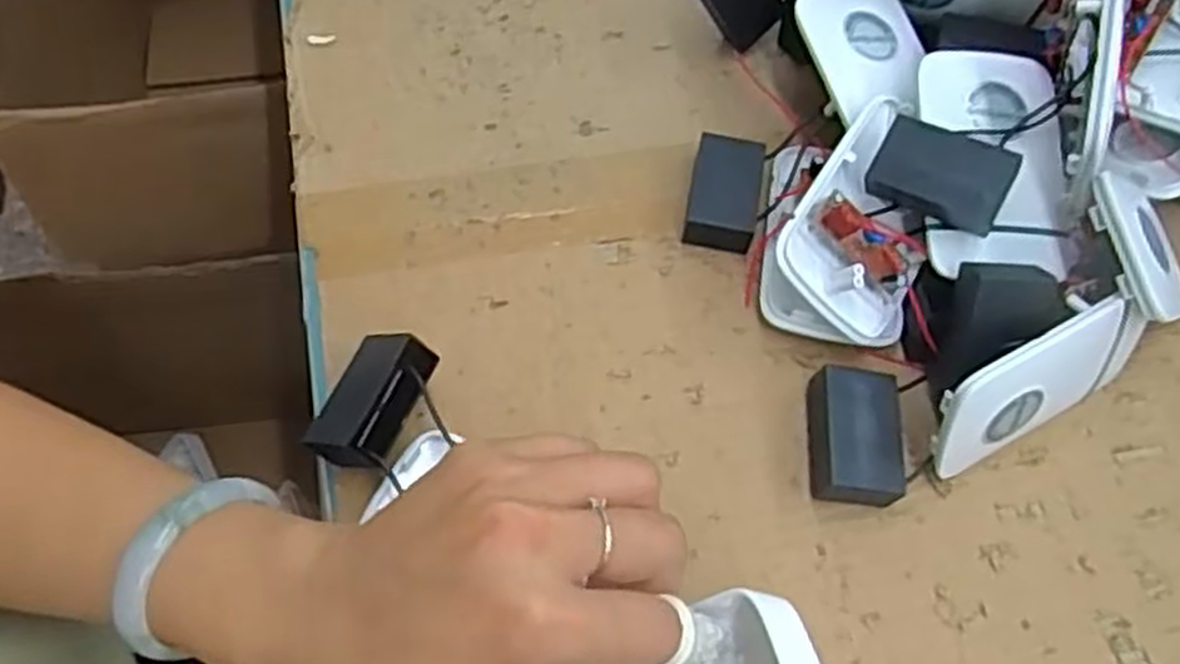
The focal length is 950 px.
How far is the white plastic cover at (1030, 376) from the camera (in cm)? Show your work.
Opposite edges: (933, 442), (1120, 329)
Real span ≈ 8.0 cm
Span in the image = √((1120 - 933)² + (442 - 329)²) = 218 px
Distance from the camera = focal length · real span / span in the image = 950 · 8.0 / 218 = 34.9 cm
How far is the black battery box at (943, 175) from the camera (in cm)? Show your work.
Opposite edges: (879, 148), (1005, 198)
Real span ≈ 5.1 cm
Span in the image = √((1005 - 879)² + (198 - 148)²) = 136 px
Distance from the camera = focal length · real span / span in the image = 950 · 5.1 / 136 = 35.6 cm
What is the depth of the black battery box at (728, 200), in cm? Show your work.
Opposite edges: (737, 137), (716, 250)
Real span ≈ 4.9 cm
Span in the image = √((737 - 716)² + (250 - 137)²) = 115 px
Distance from the camera = focal length · real span / span in the image = 950 · 4.9 / 115 = 40.5 cm
